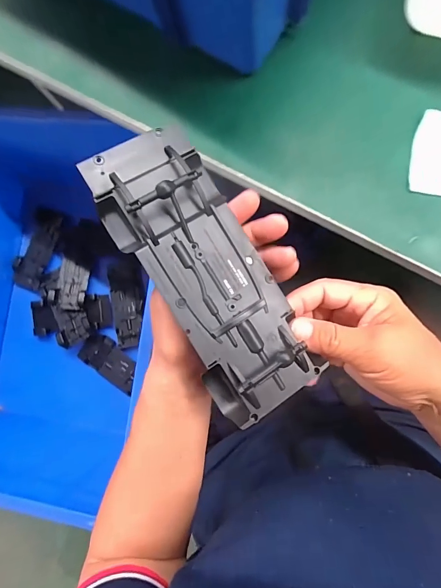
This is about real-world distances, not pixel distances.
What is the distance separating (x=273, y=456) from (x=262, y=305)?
8.22 inches

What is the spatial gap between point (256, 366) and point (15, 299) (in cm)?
81.7

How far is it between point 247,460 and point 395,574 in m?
0.19

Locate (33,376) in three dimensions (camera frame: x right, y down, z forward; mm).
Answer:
(-478, 211, 858)

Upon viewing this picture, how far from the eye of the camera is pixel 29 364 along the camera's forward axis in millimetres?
855

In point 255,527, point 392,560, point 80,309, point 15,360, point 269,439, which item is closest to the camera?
point 392,560

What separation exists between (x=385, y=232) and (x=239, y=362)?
17.9cm

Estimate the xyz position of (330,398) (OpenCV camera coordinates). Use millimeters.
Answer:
(134, 127, 410)

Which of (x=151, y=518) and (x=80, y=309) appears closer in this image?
(x=151, y=518)

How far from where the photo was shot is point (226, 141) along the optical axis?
32.5 cm

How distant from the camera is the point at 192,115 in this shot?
13.14 inches

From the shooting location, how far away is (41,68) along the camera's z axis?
350mm

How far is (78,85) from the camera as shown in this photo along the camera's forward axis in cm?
34.3

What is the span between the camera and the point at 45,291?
770 millimetres

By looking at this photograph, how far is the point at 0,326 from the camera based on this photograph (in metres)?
0.81

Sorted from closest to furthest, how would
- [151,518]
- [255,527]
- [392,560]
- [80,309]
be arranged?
[392,560], [255,527], [151,518], [80,309]

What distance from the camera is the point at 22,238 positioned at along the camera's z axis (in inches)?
32.94

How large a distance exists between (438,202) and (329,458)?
241 millimetres

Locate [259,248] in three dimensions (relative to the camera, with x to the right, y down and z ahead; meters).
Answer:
(0.029, -0.034, 0.251)

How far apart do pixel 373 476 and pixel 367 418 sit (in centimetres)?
11.8

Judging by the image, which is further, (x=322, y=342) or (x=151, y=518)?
(x=151, y=518)

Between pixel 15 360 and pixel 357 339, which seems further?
pixel 15 360

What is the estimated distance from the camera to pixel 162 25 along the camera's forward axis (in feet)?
0.99
